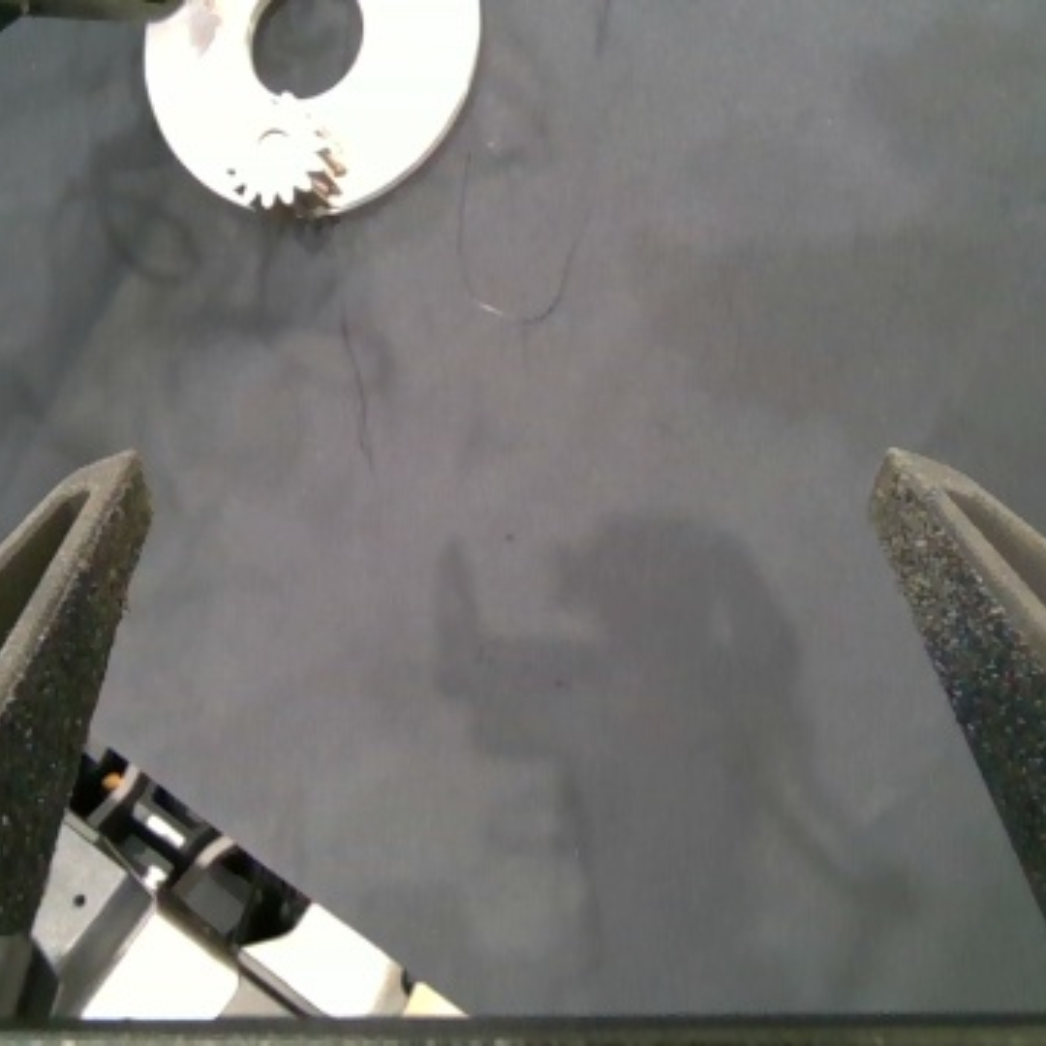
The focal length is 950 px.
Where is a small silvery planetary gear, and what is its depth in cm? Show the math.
Position in the image: (289, 169)
Edges: (265, 210), (318, 126)
Span in the image = sqrt((318 - 265)**2 + (210 - 126)**2) = 99 px
Real span ~ 3.8 cm
Distance = focal length * real span / span in the image = 950 * 3.8 / 99 = 36.5 cm
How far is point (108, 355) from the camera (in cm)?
39.8
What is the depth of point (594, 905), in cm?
35.4
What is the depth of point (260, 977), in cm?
43.2
